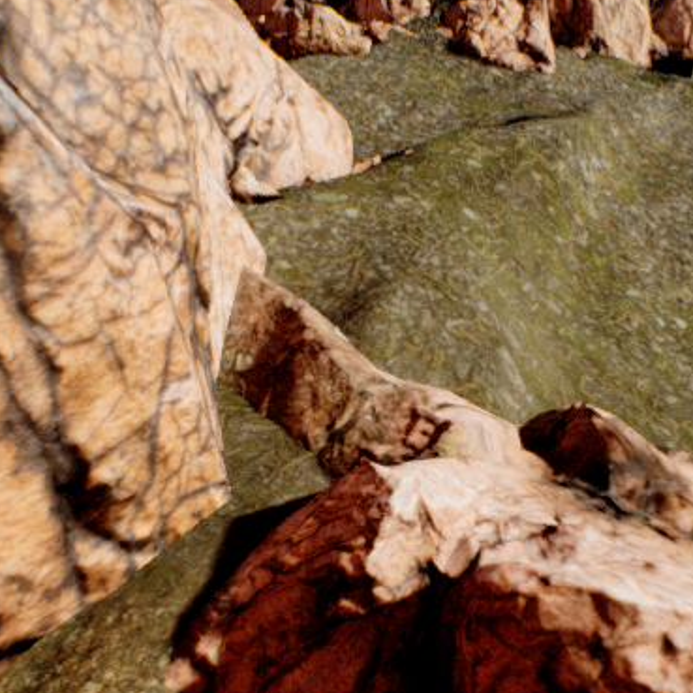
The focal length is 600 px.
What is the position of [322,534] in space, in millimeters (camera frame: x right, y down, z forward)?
(-572, 4664, 14612)

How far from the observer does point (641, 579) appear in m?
10.7

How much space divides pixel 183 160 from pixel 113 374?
223 inches

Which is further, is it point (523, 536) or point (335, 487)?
point (335, 487)

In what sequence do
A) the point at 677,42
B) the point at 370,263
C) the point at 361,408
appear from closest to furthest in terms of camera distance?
the point at 361,408
the point at 370,263
the point at 677,42

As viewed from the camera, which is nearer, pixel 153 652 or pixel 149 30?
pixel 153 652

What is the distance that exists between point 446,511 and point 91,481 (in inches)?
322

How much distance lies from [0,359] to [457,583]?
31.7ft

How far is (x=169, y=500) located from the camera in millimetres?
16487

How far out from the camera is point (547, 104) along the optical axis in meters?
63.3

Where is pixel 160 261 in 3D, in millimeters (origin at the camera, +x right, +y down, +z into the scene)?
(-4139, -1827, 14935)

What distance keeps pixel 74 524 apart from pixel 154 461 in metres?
2.30

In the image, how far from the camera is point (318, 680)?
38.8ft

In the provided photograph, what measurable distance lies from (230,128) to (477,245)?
43.3 ft

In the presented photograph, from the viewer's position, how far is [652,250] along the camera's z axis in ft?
137

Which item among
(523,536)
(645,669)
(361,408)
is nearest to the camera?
(645,669)

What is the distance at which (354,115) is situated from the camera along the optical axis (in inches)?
2329

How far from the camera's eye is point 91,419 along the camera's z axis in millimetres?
13429

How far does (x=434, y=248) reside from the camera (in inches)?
1212

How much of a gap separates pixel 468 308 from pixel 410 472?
519 inches

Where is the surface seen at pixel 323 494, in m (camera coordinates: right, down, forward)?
(-0.58, 4.13, 16.45)

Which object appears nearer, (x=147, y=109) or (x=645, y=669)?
(x=645, y=669)

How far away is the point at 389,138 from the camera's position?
55.7m
